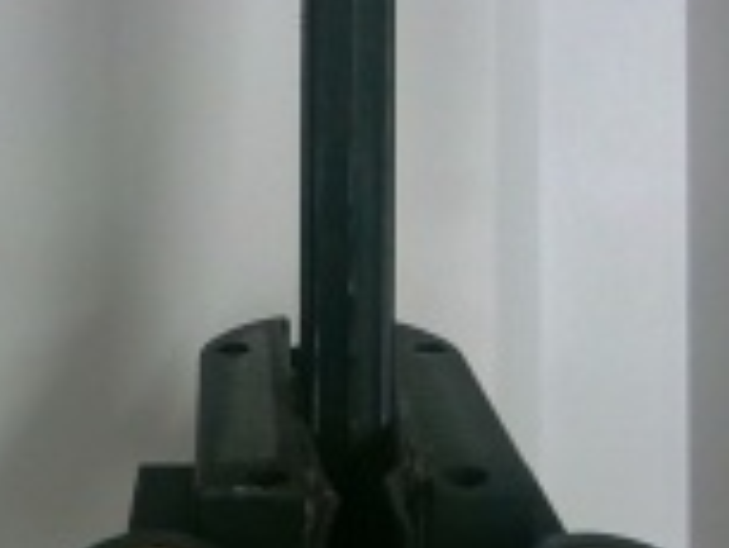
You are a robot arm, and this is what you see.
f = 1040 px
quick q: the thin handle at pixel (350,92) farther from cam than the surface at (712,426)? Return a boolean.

False

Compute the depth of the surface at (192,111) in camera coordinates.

7.0in

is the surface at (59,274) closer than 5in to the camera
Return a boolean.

False

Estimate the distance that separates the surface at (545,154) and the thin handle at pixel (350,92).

4.1in

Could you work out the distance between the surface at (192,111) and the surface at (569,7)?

2.7in

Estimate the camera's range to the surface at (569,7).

7.6in

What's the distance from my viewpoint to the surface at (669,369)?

7.7in

